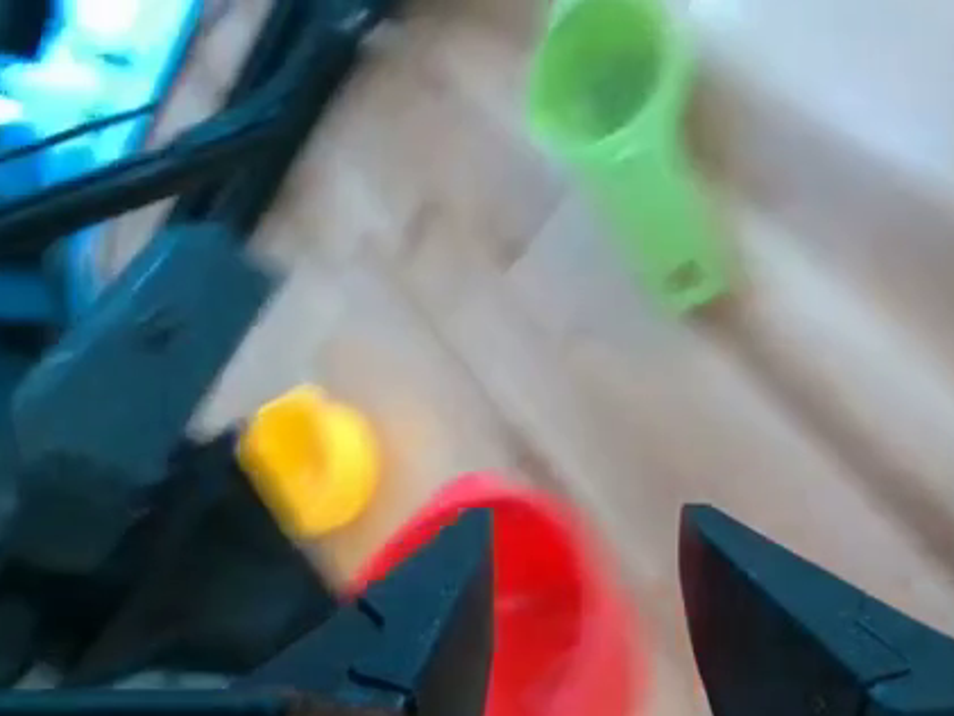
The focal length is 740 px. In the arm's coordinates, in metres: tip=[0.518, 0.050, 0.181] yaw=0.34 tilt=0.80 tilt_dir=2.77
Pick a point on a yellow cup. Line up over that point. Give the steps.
Yellow cup: at (309, 454)
Going straight down, the gripper lands at: (880, 519)
Offset right in the picture: about -0.278 m
Offset up in the picture: about 0.032 m
Picture right, in the arm's axes = (cos(yaw), sin(yaw)) = (cos(0.34), sin(0.34)) = (0.943, 0.333)
Picture up, in the arm's axes = (-sin(yaw), cos(yaw)) = (-0.333, 0.943)
Move = offset right * picture right + offset up * picture up = -0.278 * (0.943, 0.333) + 0.032 * (-0.333, 0.943) = (-0.273, -0.062) m
Target = tip + move = (0.518, 0.050) + (-0.273, -0.062) = (0.245, -0.012) m
Distance to move = sqrt((-0.273)^2 + (-0.062)^2) = 0.280 m
Lined up already (within 0.02 m)? 0.280 >= 0.02, so no
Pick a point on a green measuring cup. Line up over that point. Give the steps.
Green measuring cup: at (615, 57)
Going straight down, the gripper lands at: (880, 519)
Offset right in the picture: about -0.090 m
Offset up in the picture: about 0.193 m
Picture right, in the arm's axes = (cos(yaw), sin(yaw)) = (cos(0.34), sin(0.34)) = (0.943, 0.333)
Picture up, in the arm's axes = (-sin(yaw), cos(yaw)) = (-0.333, 0.943)
Move = offset right * picture right + offset up * picture up = -0.090 * (0.943, 0.333) + 0.193 * (-0.333, 0.943) = (-0.149, 0.152) m
Target = tip + move = (0.518, 0.050) + (-0.149, 0.152) = (0.369, 0.202) m
Distance to move = sqrt((-0.149)^2 + 0.152^2) = 0.213 m
Lined up already (within 0.02 m)? 0.213 >= 0.02, so no
